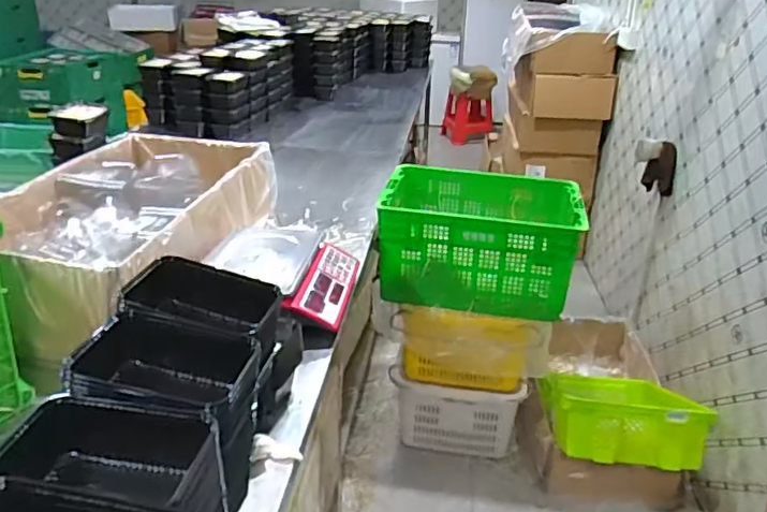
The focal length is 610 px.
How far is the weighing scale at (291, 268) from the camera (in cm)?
137.5
